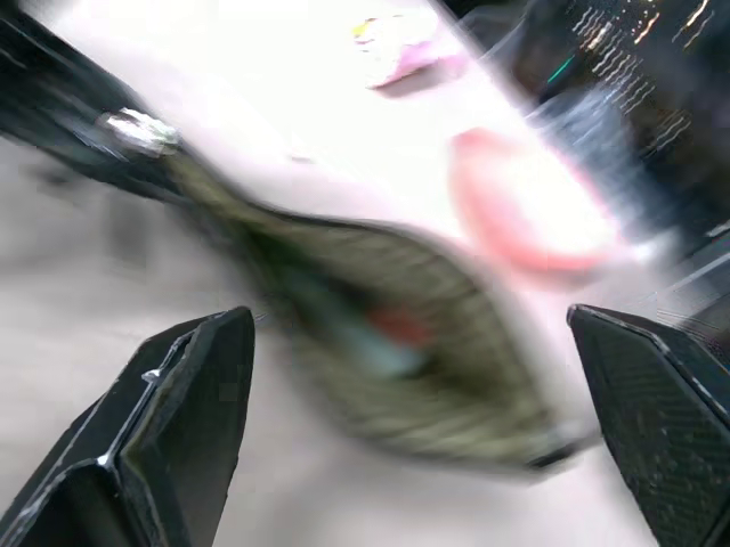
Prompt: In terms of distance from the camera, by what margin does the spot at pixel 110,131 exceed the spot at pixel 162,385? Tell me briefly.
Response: By about 0.076 m.

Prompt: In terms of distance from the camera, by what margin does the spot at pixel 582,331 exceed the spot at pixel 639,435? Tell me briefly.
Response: By about 0.021 m.

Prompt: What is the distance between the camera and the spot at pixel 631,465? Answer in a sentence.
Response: It's 0.078 m away.

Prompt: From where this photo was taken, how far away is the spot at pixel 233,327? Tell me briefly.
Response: Approximately 0.087 m.

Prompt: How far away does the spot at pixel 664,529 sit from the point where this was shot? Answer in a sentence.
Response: The depth is 0.069 m.

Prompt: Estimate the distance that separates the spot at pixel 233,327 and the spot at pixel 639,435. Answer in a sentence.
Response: They're about 0.075 m apart.

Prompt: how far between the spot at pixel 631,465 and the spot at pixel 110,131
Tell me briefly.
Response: Estimated: 0.160 m.

